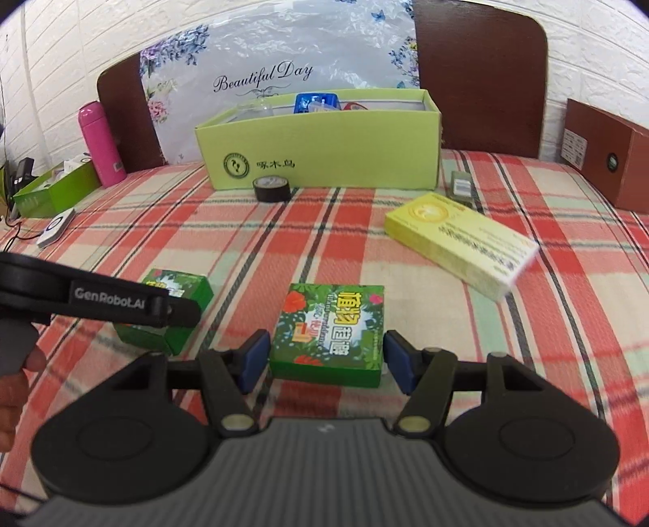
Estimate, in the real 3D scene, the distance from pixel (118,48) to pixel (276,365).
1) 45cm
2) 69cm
2
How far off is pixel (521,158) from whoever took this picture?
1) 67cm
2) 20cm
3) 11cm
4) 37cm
4
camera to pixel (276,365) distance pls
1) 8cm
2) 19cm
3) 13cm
3
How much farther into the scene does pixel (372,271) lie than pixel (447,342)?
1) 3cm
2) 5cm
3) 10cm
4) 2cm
2
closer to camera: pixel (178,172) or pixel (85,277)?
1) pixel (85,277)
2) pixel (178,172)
1
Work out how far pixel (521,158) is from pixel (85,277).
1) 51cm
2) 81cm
1
